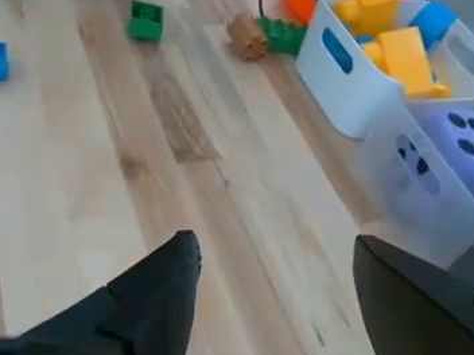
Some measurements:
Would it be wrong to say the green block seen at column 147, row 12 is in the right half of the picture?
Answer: yes
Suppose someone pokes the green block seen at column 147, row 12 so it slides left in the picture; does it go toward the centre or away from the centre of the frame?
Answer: away from the centre
